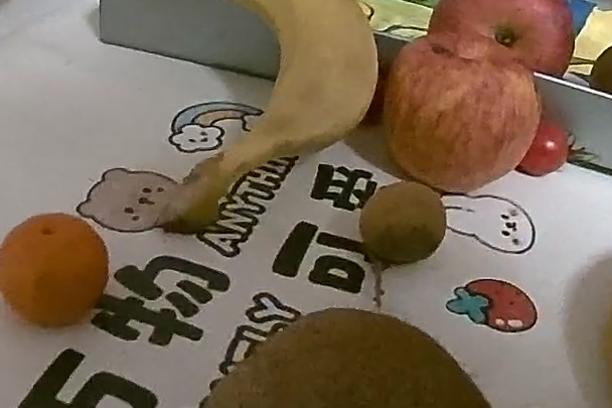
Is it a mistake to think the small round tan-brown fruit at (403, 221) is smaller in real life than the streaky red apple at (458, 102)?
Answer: no
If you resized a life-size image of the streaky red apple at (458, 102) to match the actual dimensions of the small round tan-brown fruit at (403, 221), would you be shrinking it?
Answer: yes
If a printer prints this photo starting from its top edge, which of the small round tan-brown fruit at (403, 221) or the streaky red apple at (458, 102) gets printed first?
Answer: the streaky red apple
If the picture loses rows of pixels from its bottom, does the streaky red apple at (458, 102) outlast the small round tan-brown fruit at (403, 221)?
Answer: yes
